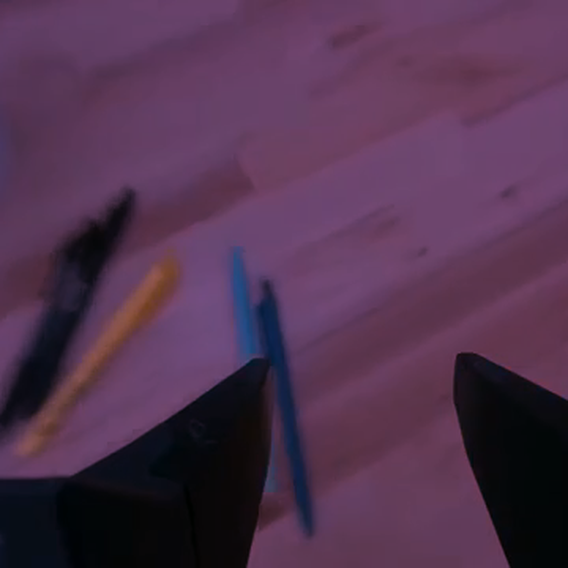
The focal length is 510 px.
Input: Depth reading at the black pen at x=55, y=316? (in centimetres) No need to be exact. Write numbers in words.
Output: twenty-nine centimetres
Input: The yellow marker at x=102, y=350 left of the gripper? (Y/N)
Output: Y
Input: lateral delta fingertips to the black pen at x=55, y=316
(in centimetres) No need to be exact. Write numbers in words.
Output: left sixteen centimetres
